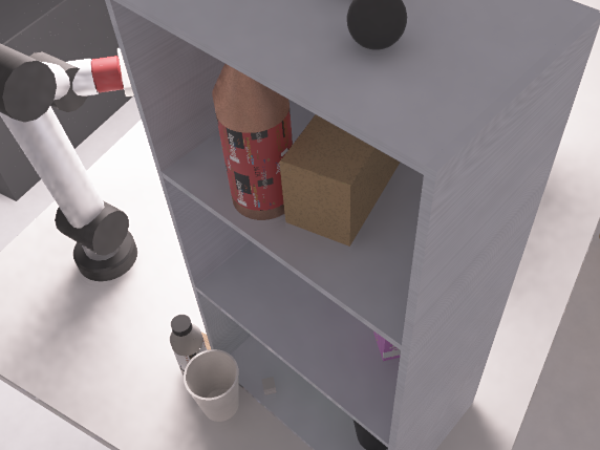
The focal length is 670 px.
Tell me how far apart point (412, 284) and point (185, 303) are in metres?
0.716

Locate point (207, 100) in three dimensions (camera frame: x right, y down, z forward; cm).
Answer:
(-10.1, -13.6, 72.1)

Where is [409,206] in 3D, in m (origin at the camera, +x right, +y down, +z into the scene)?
(0.111, -0.019, 0.677)

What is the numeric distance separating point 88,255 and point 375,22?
0.858 meters

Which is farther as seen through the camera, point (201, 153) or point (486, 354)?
point (486, 354)

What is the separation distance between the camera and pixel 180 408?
1.030 metres

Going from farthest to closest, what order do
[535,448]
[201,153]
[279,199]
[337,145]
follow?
[535,448] > [201,153] > [279,199] > [337,145]

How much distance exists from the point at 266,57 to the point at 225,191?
0.241 m

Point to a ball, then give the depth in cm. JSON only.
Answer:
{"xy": [377, 18], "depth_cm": 45.1}

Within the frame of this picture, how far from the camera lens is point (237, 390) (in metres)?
0.975

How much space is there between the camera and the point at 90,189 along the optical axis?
1066 mm

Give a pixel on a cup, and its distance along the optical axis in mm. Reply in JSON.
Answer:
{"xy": [213, 382], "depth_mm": 1029}

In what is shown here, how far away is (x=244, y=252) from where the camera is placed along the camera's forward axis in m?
0.928

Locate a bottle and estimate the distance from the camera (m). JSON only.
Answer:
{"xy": [253, 142], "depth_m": 0.591}

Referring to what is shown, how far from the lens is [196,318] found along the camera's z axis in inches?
44.57

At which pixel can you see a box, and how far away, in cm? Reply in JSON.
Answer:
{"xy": [333, 180], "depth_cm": 58.7}

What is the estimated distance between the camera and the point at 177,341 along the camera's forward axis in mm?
982

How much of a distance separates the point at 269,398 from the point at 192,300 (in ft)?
0.766

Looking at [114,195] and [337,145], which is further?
[114,195]

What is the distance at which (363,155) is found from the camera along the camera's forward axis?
0.602 meters

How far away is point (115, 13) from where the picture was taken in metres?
0.575
